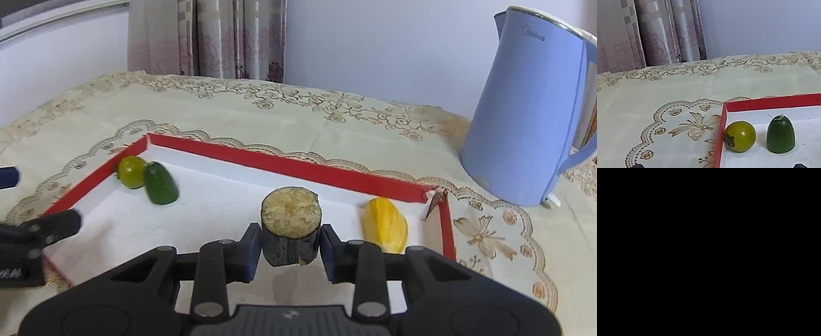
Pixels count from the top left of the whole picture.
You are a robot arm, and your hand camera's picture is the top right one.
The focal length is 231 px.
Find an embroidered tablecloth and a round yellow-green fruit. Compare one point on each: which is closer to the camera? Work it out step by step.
Embroidered tablecloth: pixel (598, 116), depth: about 39.5 cm
Round yellow-green fruit: pixel (740, 136), depth: about 24.5 cm
Compare the depths: 24.5 < 39.5
Answer: round yellow-green fruit
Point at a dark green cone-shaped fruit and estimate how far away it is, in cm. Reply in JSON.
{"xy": [780, 134], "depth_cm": 23.6}
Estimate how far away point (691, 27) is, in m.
1.07
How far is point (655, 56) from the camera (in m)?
0.90
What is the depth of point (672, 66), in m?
0.59
